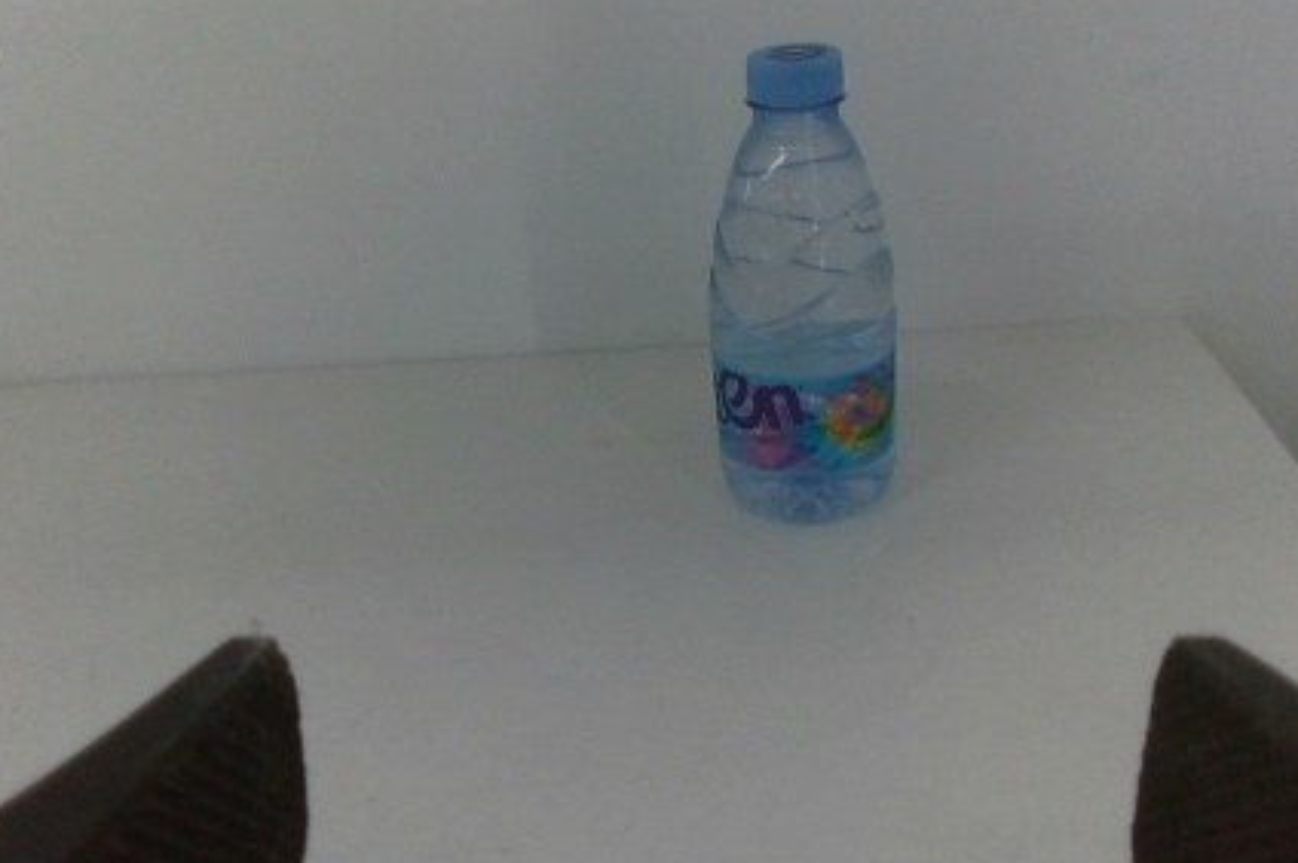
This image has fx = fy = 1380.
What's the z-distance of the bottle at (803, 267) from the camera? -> 46.2 cm.
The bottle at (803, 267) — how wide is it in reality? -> 6.2 cm.
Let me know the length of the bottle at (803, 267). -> 16.6 cm.
